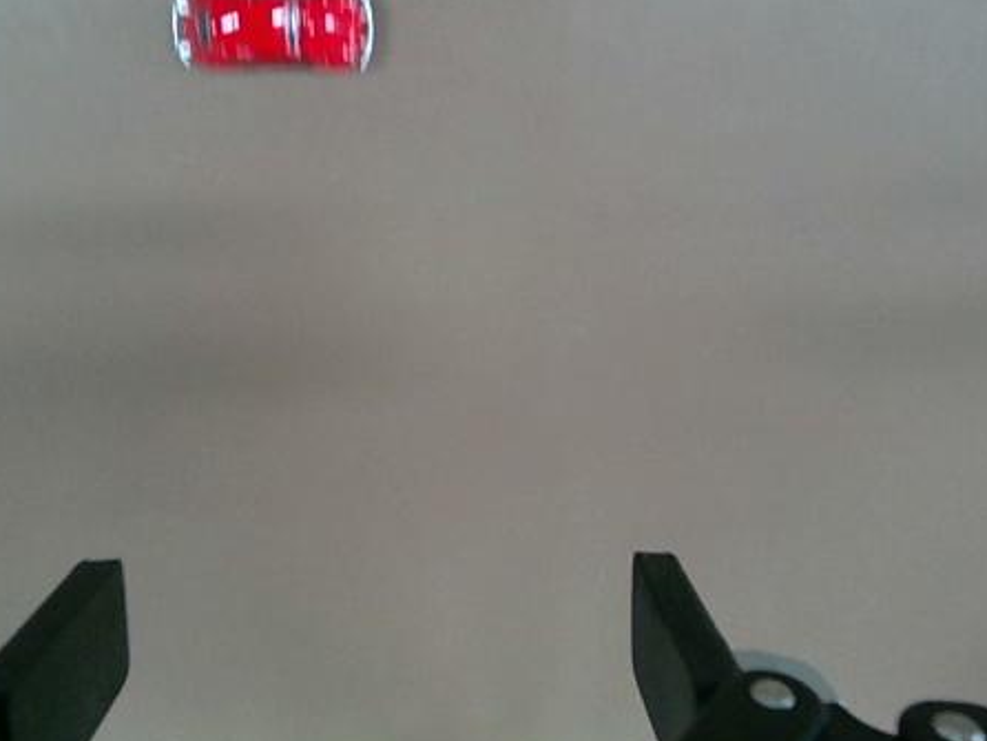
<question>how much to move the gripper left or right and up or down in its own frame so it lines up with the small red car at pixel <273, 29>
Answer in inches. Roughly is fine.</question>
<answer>3 in left, 6 in up.</answer>
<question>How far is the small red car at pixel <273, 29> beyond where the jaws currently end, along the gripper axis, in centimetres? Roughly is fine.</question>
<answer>Approximately 34 cm.</answer>
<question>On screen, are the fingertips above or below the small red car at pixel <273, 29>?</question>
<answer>Below.</answer>
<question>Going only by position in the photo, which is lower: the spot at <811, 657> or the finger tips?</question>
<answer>The spot at <811, 657>.</answer>
